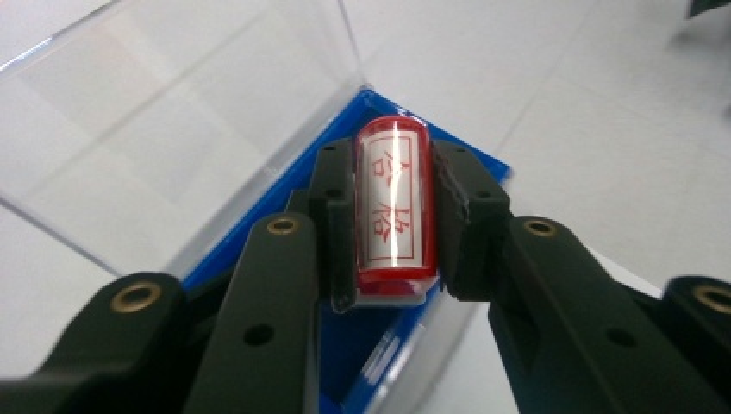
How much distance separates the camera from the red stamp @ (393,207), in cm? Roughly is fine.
approximately 10 centimetres
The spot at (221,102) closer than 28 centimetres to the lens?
yep
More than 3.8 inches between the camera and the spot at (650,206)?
yep
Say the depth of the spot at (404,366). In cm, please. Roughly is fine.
approximately 15 centimetres
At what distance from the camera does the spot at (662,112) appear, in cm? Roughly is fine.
approximately 22 centimetres
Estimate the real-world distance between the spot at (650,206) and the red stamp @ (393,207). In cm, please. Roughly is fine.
approximately 16 centimetres
